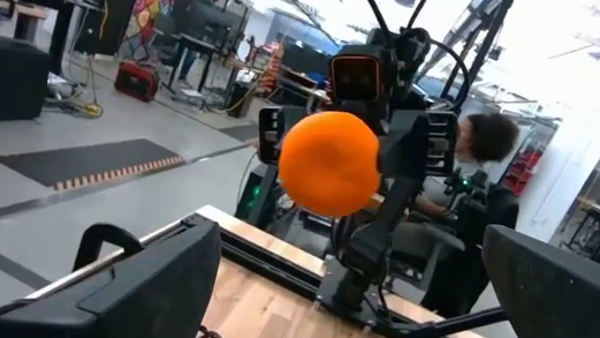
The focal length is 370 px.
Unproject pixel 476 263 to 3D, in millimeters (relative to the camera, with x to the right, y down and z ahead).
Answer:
(802, 429, 1629)

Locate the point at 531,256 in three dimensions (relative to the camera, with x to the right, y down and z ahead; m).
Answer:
(0.053, 0.020, 0.081)

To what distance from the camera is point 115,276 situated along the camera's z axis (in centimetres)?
7.3

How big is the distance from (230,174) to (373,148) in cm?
365.7

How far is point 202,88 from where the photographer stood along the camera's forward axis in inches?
219.11

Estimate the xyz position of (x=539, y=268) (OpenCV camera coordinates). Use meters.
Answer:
(0.053, 0.022, 0.079)

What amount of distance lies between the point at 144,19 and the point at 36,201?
142.96 inches

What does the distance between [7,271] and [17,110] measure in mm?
1988

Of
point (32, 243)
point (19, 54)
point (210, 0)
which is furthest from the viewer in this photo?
point (210, 0)

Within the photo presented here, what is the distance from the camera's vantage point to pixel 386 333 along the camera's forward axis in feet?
2.309

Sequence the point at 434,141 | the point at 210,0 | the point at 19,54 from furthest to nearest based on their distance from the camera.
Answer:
the point at 210,0 → the point at 19,54 → the point at 434,141

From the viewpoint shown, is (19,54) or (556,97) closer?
(19,54)

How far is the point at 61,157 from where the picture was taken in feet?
9.399

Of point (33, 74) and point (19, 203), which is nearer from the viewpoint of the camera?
point (19, 203)

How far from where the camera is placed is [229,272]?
28.38 inches

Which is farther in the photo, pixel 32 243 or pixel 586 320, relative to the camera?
pixel 32 243

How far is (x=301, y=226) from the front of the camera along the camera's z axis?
2.831 meters

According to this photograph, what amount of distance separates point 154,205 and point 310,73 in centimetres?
326.7

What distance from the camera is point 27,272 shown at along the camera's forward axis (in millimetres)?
1724

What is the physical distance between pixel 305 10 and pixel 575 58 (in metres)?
3.433

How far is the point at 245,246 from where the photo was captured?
80.9cm

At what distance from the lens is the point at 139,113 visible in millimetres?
4614

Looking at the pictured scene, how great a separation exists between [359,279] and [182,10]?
5243 millimetres
